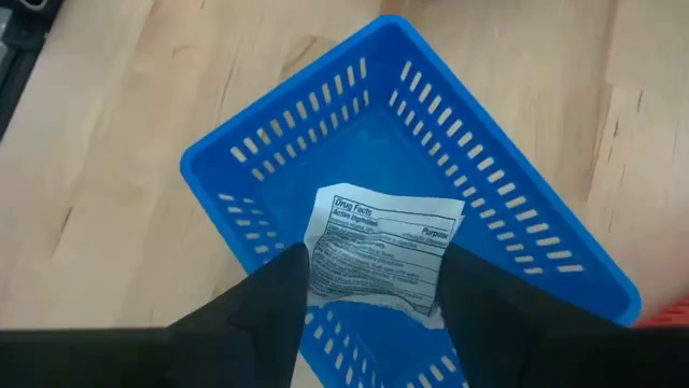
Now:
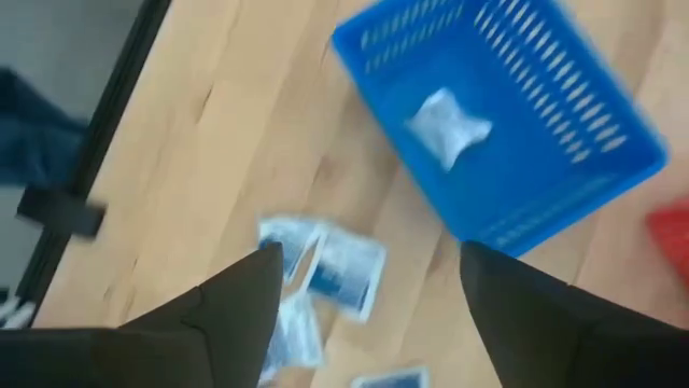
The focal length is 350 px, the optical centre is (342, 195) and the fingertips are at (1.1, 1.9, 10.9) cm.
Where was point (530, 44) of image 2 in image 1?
[452, 140]
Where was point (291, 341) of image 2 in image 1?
out of view
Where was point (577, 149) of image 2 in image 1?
[528, 262]
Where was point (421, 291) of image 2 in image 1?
out of view
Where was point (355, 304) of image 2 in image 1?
out of view
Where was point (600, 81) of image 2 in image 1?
[539, 198]
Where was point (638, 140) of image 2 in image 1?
[598, 273]
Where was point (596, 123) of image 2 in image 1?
[545, 241]
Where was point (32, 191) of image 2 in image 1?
out of view
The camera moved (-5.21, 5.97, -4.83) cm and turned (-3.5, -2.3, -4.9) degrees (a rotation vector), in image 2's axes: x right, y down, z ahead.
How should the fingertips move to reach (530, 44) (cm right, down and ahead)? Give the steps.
Same point in image 1: (452, 140)
Lens distortion: small
With the camera's turn undone = (452, 140) rotated by (3.5, 2.3, 4.9) degrees = (474, 127)
Disparity in y = 127 - 44 = 83 px
Pixels from centre = 127 - 195 = -68 px
Depth = (focal length * move down - pixels from centre * move ahead) / disparity = (350 * 5.97 - (-68) * (-4.83)) / 83 = (2089.5 - 328.44) / 83 = 1761.06 / 83 = 21.2 cm
Right of the camera: about 11.5 cm
Down from the camera: about -9.3 cm
From the fingertips = (right, down, depth) - fingertips = (11.5, -9.3, 21.2) - (1.1, 1.9, 10.9) = (10.4, -11.2, 10.3) cm
Between the fingers? no
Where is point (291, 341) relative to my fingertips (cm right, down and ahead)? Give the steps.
Same point in image 1: out of view, so can't triangulate
Depth: about 22.8 cm
Right of the camera = (x - centre x) * depth / focal length = (291 - 342) * 22.8 / 350 = -3.3 cm
Down from the camera = (y - centre y) * depth / focal length = (341 - 195) * 22.8 / 350 = 9.5 cm
From the fingertips = (right, down, depth) - fingertips = (-3.3, 9.5, 22.8) - (1.1, 1.9, 10.9) = (-4.4, 7.6, 11.9) cm
Between the fingers? no
